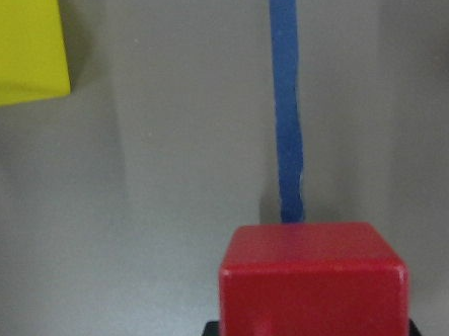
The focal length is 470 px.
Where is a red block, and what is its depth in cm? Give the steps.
Position in the image: (313, 317)
Edge pixels: (220, 320), (408, 320)
Span in the image = 408 - 220 = 188 px
Actual span ~ 5.1 cm
Distance = focal length * actual span / span in the image = 470 * 5.1 / 188 = 12.8 cm
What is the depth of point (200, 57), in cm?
18.0
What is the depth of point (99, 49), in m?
0.18
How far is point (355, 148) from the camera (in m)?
0.18
